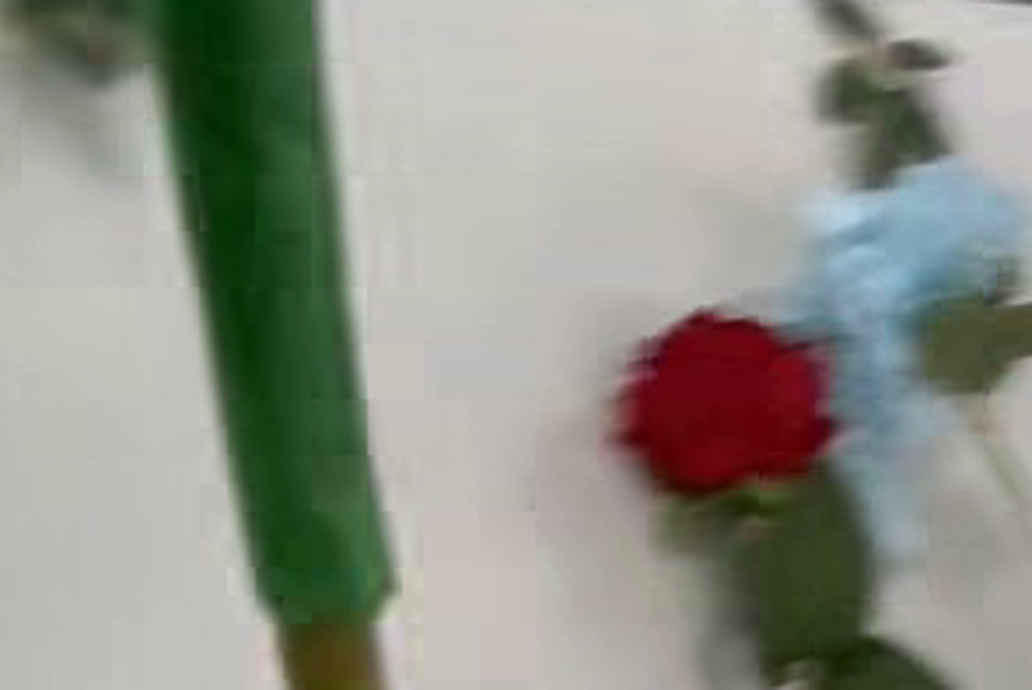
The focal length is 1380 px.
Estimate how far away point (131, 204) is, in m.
0.453
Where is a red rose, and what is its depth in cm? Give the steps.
Pixel: (704, 408)
Endpoints: (617, 402), (827, 402)
Span in the image = 827 − 617 = 210 px
Real span ≈ 7.3 cm
Depth = focal length × real span / span in the image = 1380 × 7.3 / 210 = 48.0 cm
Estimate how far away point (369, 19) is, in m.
0.554
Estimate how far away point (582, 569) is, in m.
0.484
